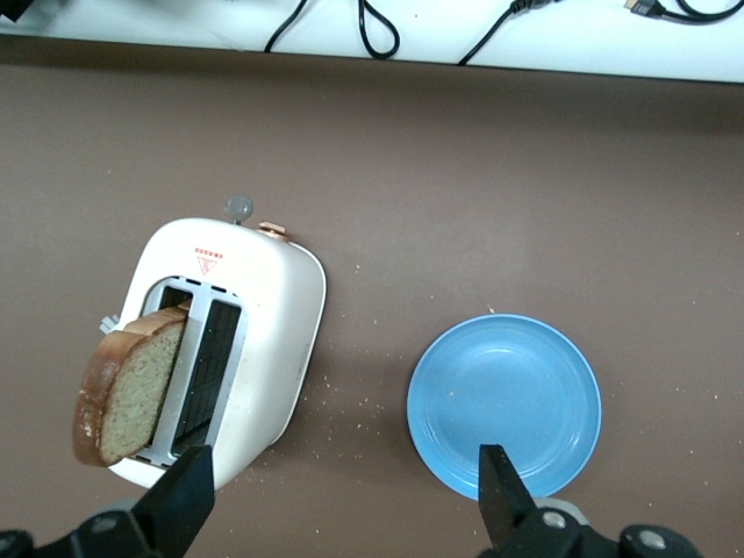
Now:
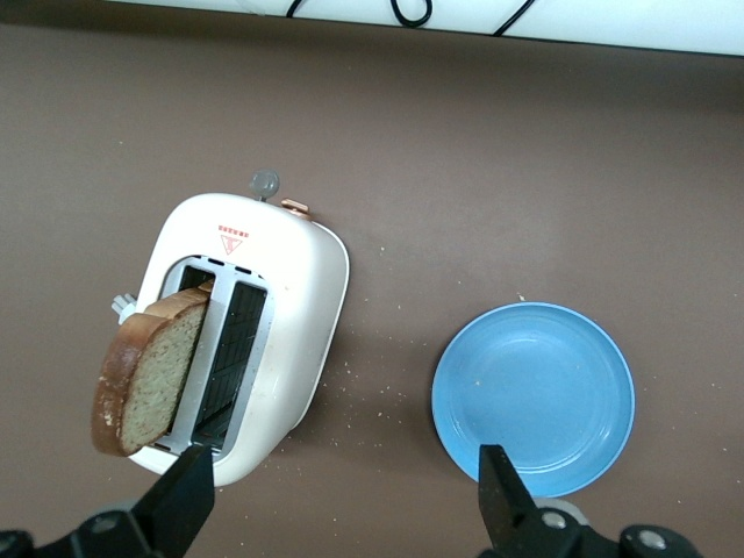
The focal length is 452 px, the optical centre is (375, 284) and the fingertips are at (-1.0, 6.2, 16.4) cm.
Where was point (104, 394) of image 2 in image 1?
[84, 406]
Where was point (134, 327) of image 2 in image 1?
[112, 343]
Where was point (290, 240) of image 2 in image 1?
[262, 259]
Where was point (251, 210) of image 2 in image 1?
[226, 233]
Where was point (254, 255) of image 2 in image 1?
[227, 274]
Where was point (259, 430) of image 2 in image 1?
[236, 442]
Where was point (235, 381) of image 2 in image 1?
[216, 395]
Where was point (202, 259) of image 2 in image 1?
[181, 280]
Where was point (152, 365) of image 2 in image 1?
[130, 379]
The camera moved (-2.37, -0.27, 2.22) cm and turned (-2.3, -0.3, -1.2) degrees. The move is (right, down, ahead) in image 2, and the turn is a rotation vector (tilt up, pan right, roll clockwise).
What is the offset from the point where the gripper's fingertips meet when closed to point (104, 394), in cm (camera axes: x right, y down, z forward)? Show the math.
In image 1: (84, 406)
Lens distortion: small
With the camera's turn undone = (84, 406) rotated by (2.3, 0.3, 1.2) degrees = (88, 380)
Parallax in x = 88 - 104 = -16 px
Pixels from centre = 88 - 375 = -287 px
Depth = (focal length * move right - pixels from centre * move ahead) / parallax = (452 * (-2.37) - (-287) * 2.22) / (-16) = (-1071.24 - (-637.14)) / (-16) = -434.1 / (-16) = 27.1 cm
Right of the camera ≈ -16.5 cm
Down from the camera ≈ 6.7 cm
From the fingertips = (right, down, depth) - fingertips = (-16.5, 6.7, 27.1) - (-1.0, 6.2, 16.4) = (-15.5, 0.5, 10.7) cm
Between the fingers? no
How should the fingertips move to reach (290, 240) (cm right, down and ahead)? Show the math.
In image 1: (262, 259)
Lens distortion: small
With the camera's turn undone = (262, 259) rotated by (2.3, 0.3, 1.2) degrees = (265, 238)
Parallax in x = 265 - 290 = -25 px
Pixels from centre = 265 - 375 = -110 px
Depth = (focal length * move right - pixels from centre * move ahead) / parallax = (452 * (-2.37) - (-110) * 2.22) / (-25) = (-1071.24 - (-244.2)) / (-25) = -827.04 / (-25) = 33.1 cm
Right of the camera = (x - centre x) * depth / focal length = (290 - 375) * 33.1 / 452 = -6.2 cm
Down from the camera = (y - centre y) * depth / focal length = (240 - 284) * 33.1 / 452 = -3.2 cm
From the fingertips = (right, down, depth) - fingertips = (-6.2, -3.2, 33.1) - (-1.0, 6.2, 16.4) = (-5.2, -9.4, 16.7) cm
Between the fingers? no
